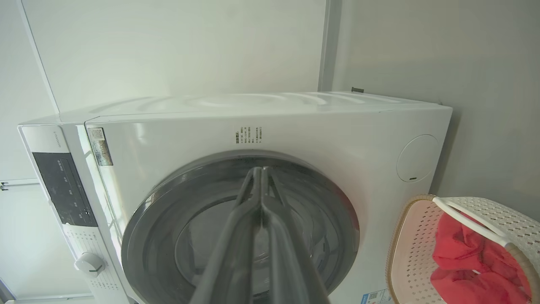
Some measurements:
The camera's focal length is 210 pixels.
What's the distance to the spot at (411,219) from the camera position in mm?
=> 432 millimetres
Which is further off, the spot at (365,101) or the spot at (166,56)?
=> the spot at (166,56)
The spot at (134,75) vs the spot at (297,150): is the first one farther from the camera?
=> yes
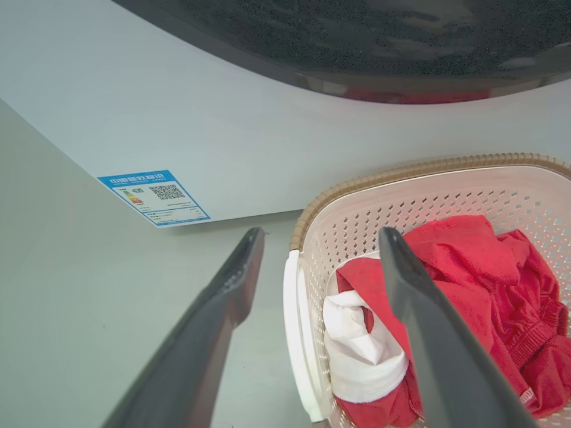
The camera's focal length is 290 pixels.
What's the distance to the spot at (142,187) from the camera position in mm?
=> 323 millimetres
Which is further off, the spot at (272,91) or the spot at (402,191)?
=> the spot at (402,191)
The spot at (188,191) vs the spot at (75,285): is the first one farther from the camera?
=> no
